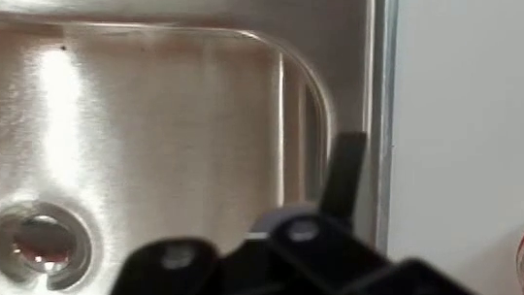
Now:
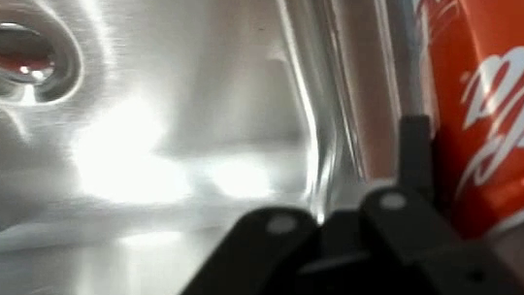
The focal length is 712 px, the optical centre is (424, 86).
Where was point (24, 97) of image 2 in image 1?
[38, 285]
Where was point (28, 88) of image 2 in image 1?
[42, 277]
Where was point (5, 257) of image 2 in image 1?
out of view
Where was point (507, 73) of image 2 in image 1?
moved
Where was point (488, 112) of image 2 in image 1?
moved
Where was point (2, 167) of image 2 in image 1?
out of view
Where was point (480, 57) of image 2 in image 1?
moved
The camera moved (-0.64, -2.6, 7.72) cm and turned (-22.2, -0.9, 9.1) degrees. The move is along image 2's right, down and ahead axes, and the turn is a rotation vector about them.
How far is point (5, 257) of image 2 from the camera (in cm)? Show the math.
Match in image 1: out of view, so can't triangulate
Depth by eye ~ 45.8 cm
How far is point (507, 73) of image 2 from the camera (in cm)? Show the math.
Match in image 1: it moved, so can't triangulate
Depth by eye ~ 15.6 cm
